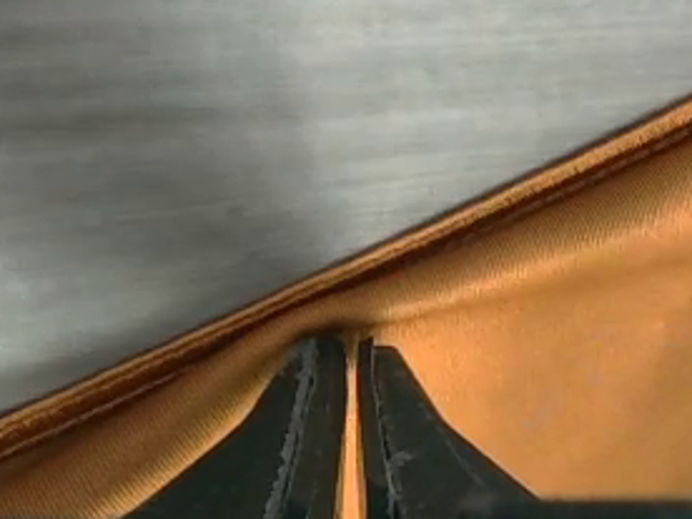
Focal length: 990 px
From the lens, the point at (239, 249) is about 13 centimetres away.
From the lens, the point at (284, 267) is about 14 centimetres away.
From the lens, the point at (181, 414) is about 14 centimetres away.
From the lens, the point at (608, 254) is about 16 centimetres away.
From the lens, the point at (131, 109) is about 11 centimetres away.
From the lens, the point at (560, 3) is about 12 centimetres away.
